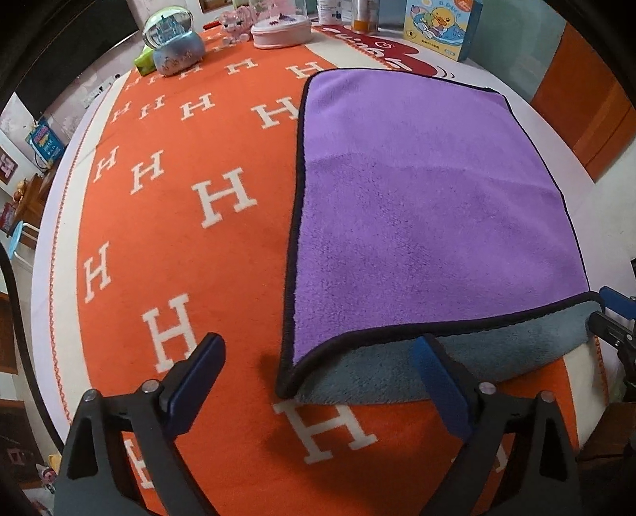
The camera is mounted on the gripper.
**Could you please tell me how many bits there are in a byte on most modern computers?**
Eight bits

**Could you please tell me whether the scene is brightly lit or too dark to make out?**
The scene is brightly lit and easy to make out.

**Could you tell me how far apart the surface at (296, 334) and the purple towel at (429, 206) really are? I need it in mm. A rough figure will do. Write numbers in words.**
One hundred twenty-two millimetres

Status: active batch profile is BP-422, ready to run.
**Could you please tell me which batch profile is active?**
The active batch profile is BP-422.

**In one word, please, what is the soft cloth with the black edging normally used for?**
Cleaning

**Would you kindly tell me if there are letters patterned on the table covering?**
Yes, there are.

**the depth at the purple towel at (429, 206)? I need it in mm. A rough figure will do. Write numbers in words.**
One hundred fifty-four millimetres

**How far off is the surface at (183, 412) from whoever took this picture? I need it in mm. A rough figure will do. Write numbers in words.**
Sixty-four millimetres

